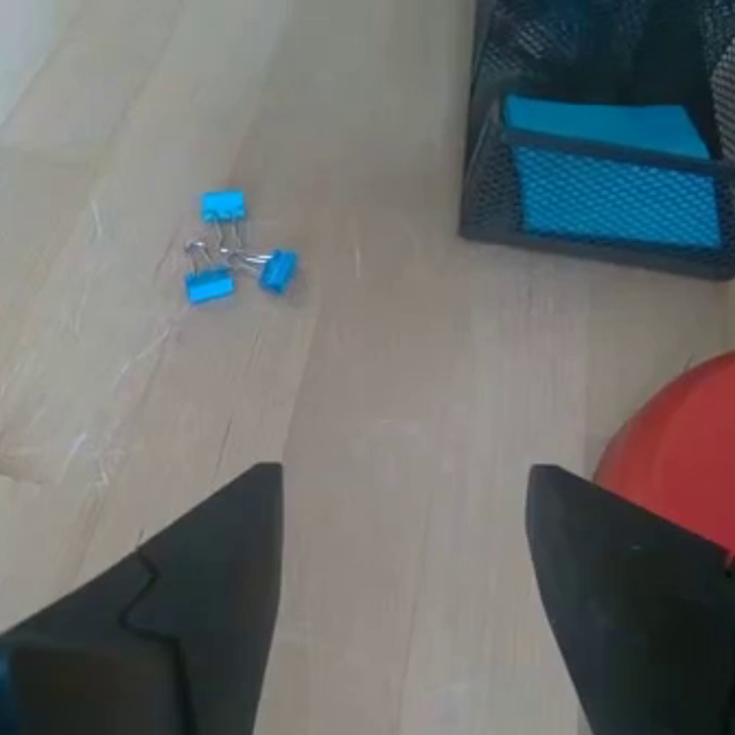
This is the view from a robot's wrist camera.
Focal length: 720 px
As shown by the wrist cam, the gripper reaches the organizer near (644,162) in aim by moving up.
Relative to the jaws, the side-to-side position of the blue clip near (226,208) is 47 mm to the left.
According to the wrist camera, the blue clip near (226,208) sits relative to the claw's center line at 27 mm up.
The gripper's remaining advance to be level with the blue clip near (226,208) is 174 mm.
The fingertips would come level with the organizer near (644,162) after a forward move of 144 mm.
The left/right displacement of the organizer near (644,162) relative to the tool tip is 91 mm to the right.
